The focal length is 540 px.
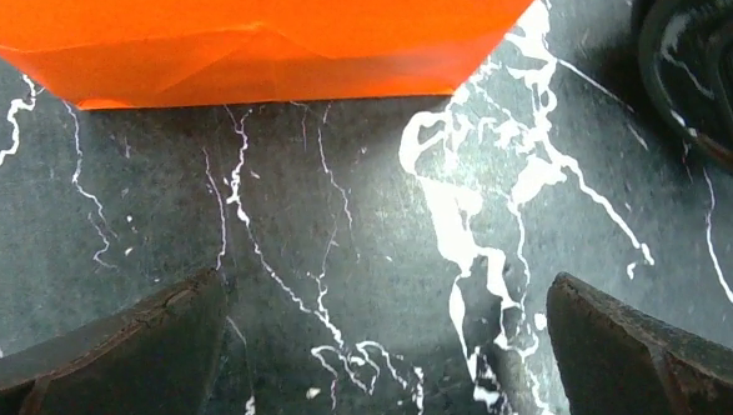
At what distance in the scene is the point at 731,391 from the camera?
6.8cm

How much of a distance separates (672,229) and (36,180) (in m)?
0.195

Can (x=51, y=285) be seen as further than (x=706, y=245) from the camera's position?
No

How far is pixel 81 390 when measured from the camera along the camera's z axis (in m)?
0.084

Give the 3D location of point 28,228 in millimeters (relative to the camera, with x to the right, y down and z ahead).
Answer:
(-94, 6, 154)

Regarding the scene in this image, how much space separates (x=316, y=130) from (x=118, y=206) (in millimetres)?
61

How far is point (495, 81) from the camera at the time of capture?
0.569ft

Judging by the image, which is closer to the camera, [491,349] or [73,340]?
[73,340]

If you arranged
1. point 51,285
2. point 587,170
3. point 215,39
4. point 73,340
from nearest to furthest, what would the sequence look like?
point 73,340 → point 215,39 → point 51,285 → point 587,170

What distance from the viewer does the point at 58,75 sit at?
0.132m

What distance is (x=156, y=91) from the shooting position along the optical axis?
0.486ft

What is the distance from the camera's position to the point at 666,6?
13.8 centimetres

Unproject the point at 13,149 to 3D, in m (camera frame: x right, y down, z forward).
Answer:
(-0.099, -0.016, 0.156)

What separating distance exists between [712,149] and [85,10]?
0.560ft

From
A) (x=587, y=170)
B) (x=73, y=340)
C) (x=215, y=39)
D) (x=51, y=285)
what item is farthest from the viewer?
(x=587, y=170)

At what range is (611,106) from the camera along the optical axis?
17.6 centimetres

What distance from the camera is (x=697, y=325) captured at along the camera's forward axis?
0.556 feet

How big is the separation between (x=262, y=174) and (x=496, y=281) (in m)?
0.078

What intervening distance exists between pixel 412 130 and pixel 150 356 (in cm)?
9.9

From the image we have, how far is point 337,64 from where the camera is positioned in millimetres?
139

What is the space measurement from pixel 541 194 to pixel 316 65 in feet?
0.267

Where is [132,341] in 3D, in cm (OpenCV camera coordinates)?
(-4.2, 2.5, 10.0)

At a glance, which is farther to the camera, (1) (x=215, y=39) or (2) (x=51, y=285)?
(2) (x=51, y=285)
